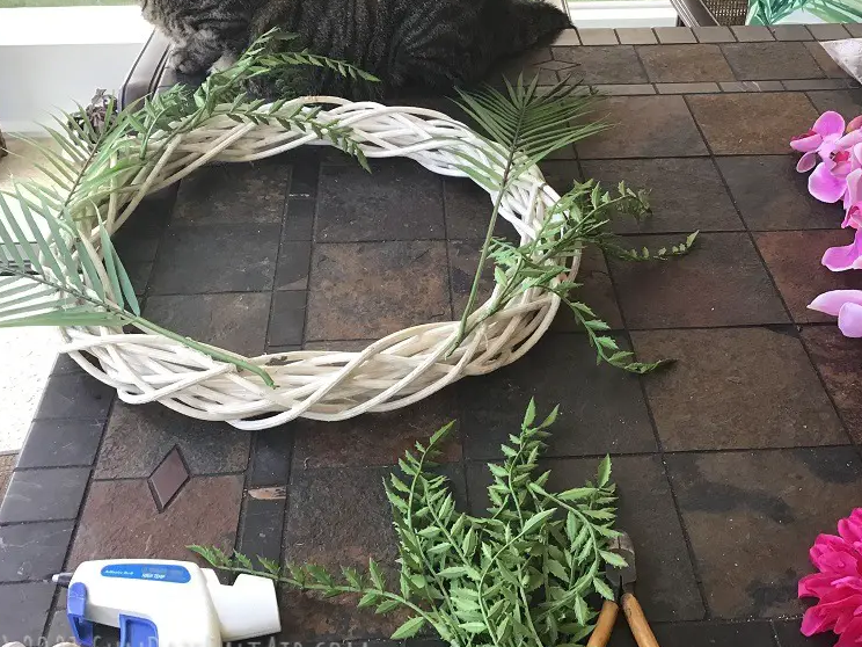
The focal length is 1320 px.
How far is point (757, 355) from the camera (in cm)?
124.4
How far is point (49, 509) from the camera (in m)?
1.075
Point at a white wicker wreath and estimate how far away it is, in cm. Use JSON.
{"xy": [328, 371], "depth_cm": 114.5}
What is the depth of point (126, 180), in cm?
136.3
